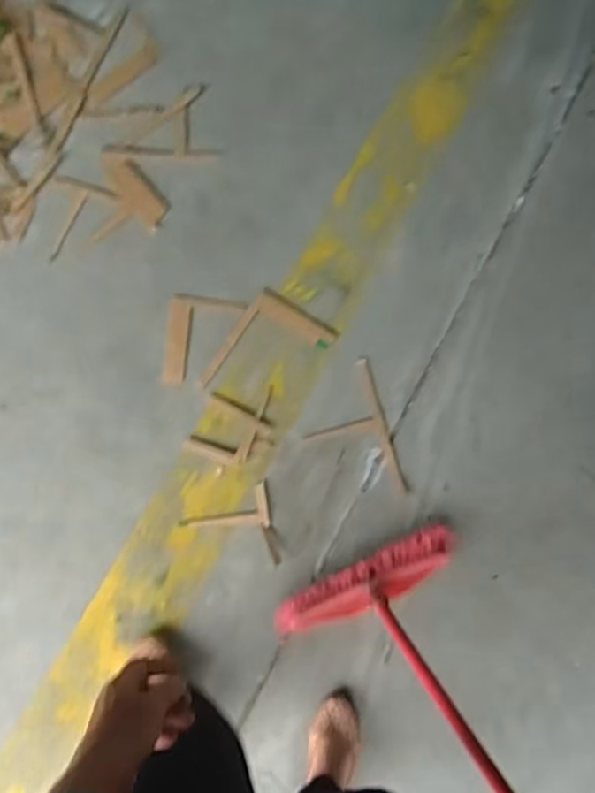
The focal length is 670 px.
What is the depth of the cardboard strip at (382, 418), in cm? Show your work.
Edges: (359, 360), (402, 495)
Actual span ≈ 26.8 cm
Span in the image = √((402 - 359)² + (495 - 360)²) = 142 px
Distance from the camera = focal length × actual span / span in the image = 670 × 26.8 / 142 = 126.5 cm
